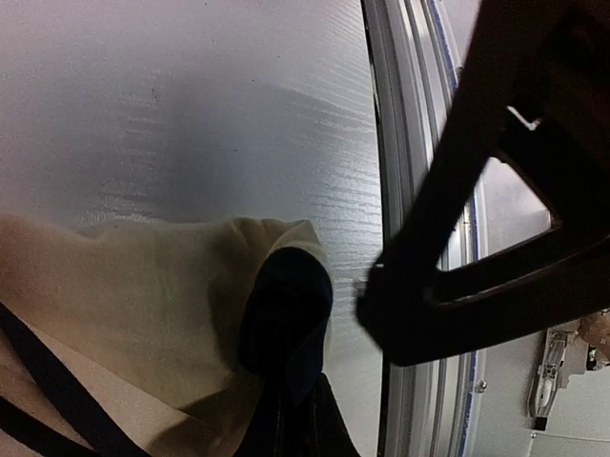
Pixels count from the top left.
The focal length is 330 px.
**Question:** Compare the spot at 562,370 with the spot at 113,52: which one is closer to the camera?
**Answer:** The spot at 113,52

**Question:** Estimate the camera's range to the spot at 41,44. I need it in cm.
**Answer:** Approximately 6.5 cm

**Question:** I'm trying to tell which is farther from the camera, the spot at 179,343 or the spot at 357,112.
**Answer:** The spot at 357,112

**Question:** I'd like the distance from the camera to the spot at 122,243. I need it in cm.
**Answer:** Approximately 8.1 cm

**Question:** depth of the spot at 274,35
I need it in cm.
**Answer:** Approximately 12.3 cm

